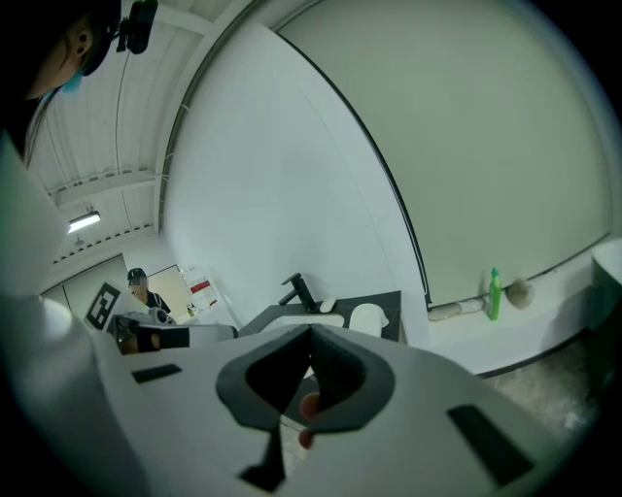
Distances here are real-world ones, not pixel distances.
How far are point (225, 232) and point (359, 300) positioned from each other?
910mm

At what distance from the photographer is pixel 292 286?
74.3cm

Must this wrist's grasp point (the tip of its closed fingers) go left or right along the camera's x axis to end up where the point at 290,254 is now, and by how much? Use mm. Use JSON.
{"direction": "left", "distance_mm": 98}

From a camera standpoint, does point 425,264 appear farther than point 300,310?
No

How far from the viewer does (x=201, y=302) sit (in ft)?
3.565

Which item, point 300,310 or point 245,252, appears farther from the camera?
point 245,252

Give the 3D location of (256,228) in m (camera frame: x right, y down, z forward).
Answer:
(-0.298, -0.104, 0.741)

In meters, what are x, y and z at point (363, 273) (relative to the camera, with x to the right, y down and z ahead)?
(0.192, 0.093, 0.529)

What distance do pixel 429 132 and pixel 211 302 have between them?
6.002ft

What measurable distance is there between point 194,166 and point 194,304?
1206 millimetres

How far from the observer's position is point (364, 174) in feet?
1.385

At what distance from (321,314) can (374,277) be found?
0.872 feet

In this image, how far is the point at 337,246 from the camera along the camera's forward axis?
54.9cm

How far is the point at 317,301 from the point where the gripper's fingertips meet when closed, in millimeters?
612

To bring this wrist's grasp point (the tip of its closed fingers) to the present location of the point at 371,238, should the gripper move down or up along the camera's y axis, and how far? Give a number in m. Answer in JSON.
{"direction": "up", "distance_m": 0.087}

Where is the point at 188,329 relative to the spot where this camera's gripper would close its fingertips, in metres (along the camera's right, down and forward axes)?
(-0.120, 0.030, 0.005)

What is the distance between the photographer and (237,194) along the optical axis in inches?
29.14

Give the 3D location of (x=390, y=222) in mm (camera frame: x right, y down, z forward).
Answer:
(247, -82, 432)

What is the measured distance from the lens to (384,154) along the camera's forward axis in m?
0.491

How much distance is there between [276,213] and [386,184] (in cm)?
45.8

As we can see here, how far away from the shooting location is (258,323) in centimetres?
73.2

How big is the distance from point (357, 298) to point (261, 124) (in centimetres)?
87.1

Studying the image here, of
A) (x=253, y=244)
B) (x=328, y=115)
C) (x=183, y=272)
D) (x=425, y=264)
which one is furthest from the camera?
(x=183, y=272)

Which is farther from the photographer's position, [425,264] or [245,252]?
[245,252]

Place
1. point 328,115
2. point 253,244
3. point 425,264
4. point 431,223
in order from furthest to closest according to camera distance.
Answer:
point 253,244 → point 425,264 → point 431,223 → point 328,115

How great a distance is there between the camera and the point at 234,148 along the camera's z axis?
65.2 centimetres

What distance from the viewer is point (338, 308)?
22.28 inches
